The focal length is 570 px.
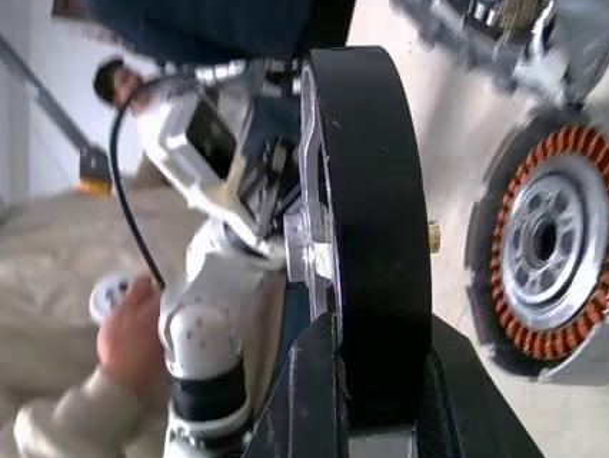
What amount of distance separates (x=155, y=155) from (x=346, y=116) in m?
0.214

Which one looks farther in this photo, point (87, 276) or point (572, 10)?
point (87, 276)

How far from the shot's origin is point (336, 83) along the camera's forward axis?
0.302 feet

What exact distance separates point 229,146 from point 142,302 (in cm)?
46.0

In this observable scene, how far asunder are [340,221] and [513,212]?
156 millimetres

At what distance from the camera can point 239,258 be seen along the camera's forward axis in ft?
1.253

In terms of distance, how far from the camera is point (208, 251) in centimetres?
38.2

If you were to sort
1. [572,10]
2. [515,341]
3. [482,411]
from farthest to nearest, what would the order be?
[515,341] > [572,10] > [482,411]

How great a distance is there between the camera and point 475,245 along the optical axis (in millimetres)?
237

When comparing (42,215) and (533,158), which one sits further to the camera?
(42,215)

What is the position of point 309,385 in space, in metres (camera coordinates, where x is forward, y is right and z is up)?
(0.074, 0.001, -0.021)

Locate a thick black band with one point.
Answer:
[355,248]

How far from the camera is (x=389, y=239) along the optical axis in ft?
0.258

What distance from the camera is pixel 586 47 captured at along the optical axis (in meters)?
0.161

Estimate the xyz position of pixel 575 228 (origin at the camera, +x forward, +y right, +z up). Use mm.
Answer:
(177, 87, 0)

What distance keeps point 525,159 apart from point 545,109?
21 mm

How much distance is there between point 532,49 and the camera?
0.174 meters

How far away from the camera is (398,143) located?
84mm
